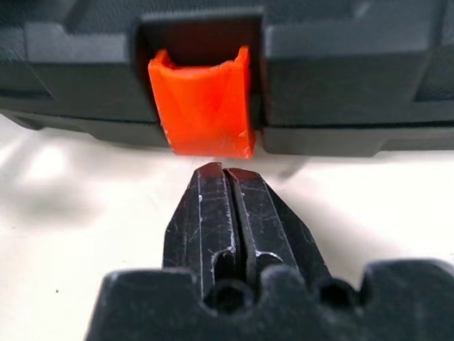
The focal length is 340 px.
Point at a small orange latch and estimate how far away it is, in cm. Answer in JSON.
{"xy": [201, 100], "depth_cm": 9.7}
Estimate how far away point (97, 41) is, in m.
0.098
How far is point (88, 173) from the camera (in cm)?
15.1
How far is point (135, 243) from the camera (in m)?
0.129
